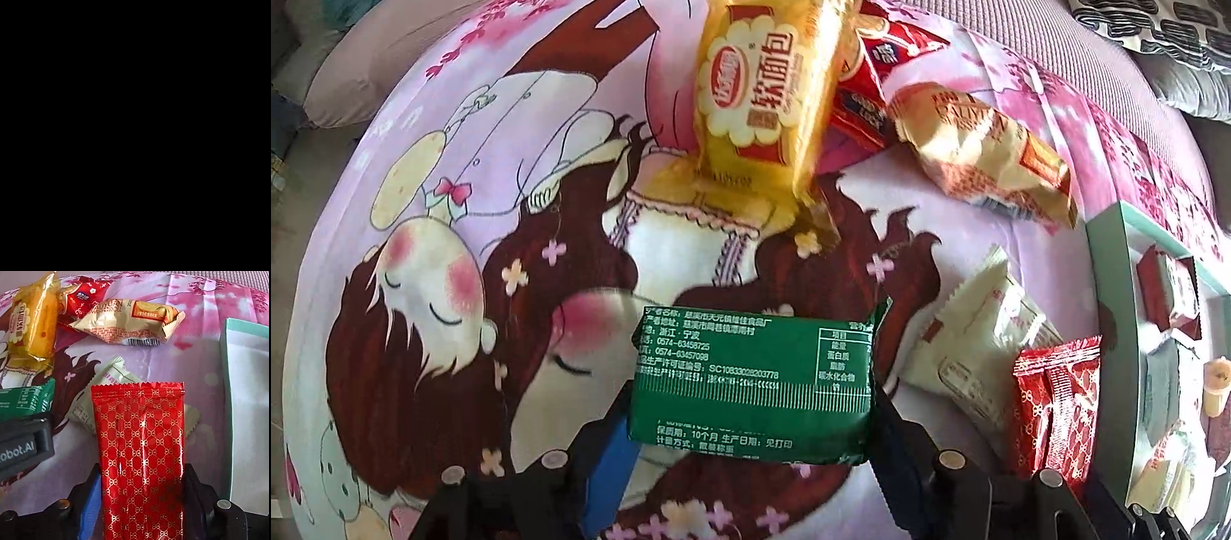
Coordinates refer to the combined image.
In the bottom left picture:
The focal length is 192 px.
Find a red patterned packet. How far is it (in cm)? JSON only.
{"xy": [142, 463], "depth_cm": 10.3}
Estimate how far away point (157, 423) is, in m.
0.109
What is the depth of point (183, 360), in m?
0.164
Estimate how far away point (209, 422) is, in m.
0.138
